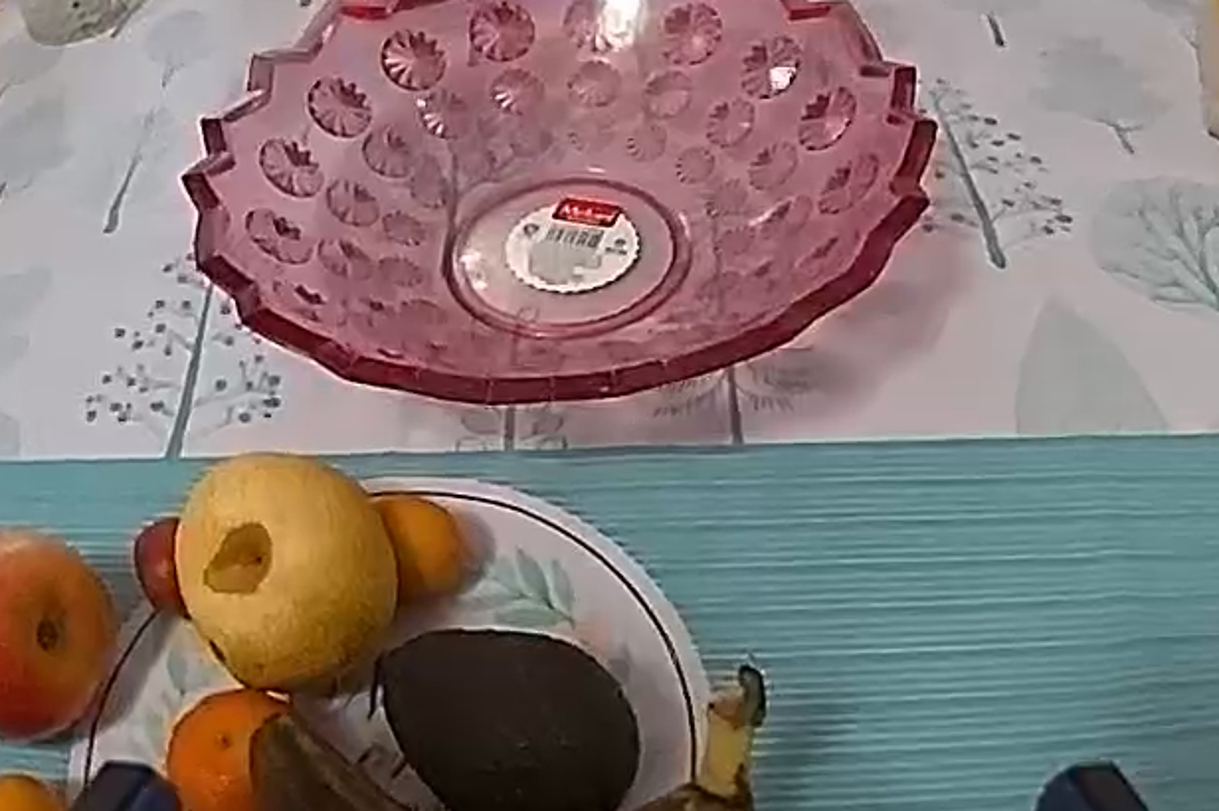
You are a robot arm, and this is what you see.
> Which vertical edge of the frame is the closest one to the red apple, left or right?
Left
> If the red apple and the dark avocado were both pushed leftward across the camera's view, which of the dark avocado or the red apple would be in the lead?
The red apple
